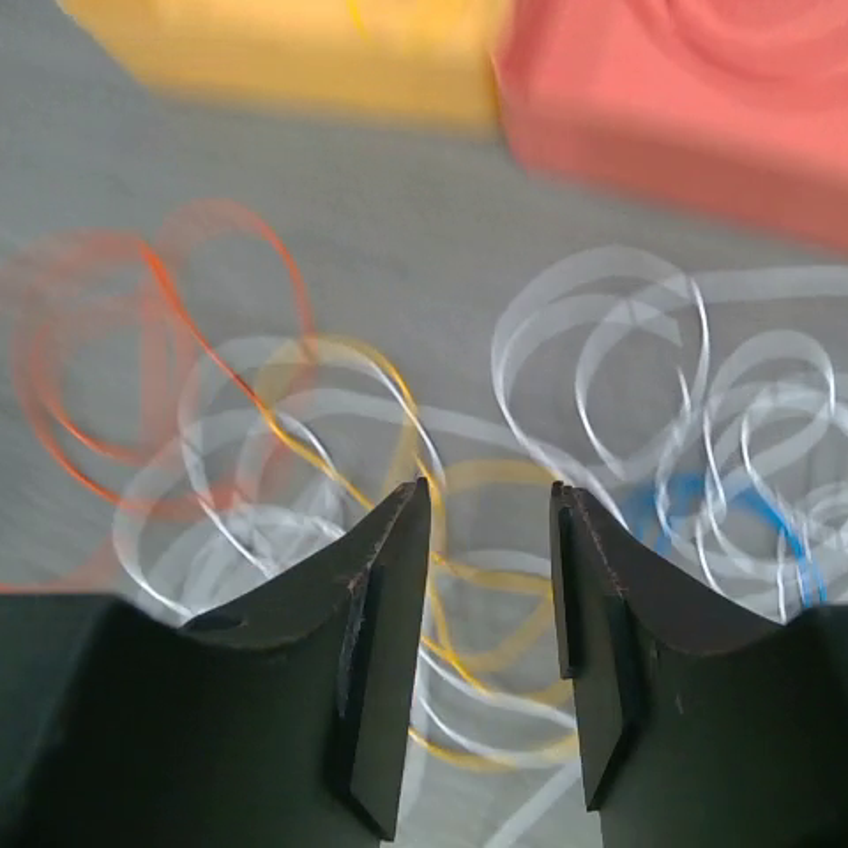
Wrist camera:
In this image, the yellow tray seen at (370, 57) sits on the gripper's left.
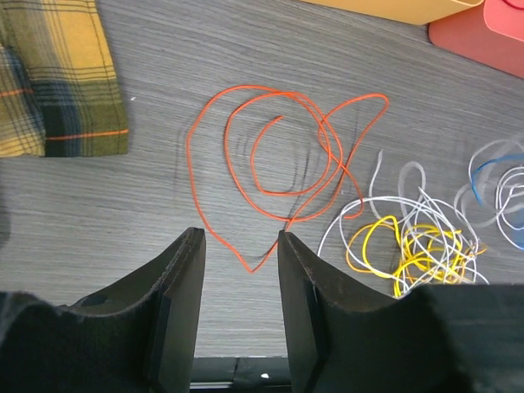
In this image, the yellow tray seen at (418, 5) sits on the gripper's right.
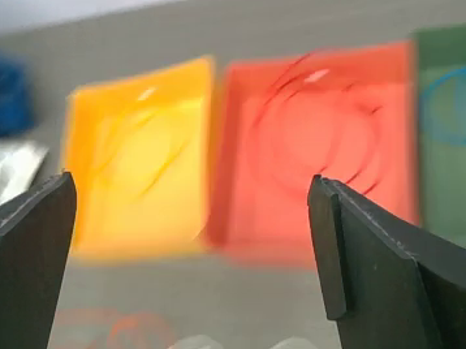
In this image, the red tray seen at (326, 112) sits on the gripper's right.
